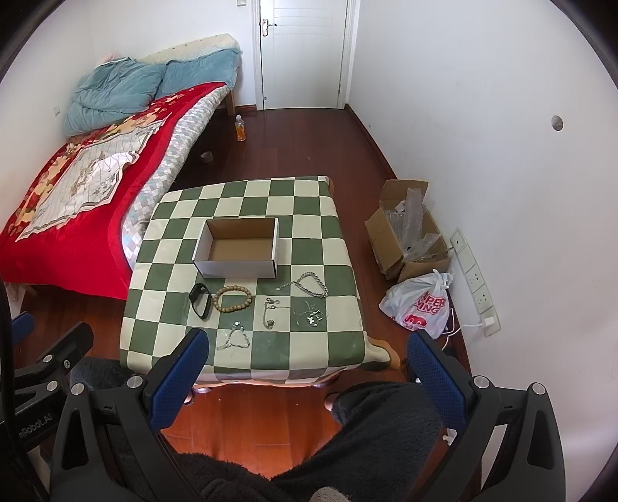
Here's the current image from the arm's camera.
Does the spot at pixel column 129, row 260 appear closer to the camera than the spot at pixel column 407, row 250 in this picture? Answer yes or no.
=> yes
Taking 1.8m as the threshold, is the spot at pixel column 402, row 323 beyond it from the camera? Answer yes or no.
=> no
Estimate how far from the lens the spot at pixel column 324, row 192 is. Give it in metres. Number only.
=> 0.698
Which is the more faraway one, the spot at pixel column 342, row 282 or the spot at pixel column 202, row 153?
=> spot at pixel column 202, row 153
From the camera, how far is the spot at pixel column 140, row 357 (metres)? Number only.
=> 0.403
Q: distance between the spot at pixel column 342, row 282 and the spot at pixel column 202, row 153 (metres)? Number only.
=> 1.679
